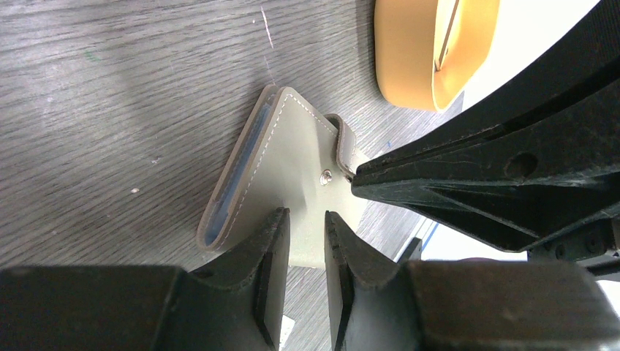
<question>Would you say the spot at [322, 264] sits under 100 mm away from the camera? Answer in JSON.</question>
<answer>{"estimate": false}</answer>
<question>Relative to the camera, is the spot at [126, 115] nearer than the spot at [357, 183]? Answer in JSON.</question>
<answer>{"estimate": true}</answer>
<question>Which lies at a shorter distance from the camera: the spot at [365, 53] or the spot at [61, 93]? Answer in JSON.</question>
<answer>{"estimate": "spot at [61, 93]"}</answer>
